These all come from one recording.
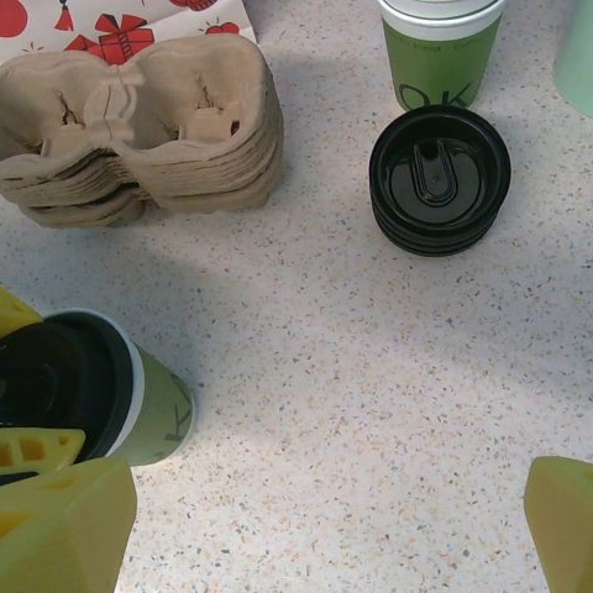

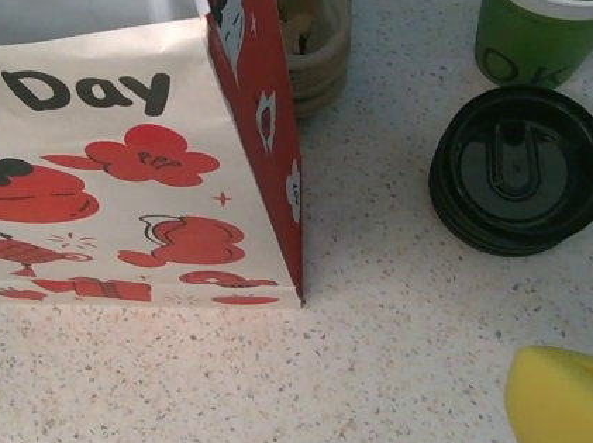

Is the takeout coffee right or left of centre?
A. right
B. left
A
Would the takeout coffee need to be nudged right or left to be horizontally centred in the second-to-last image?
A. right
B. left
A
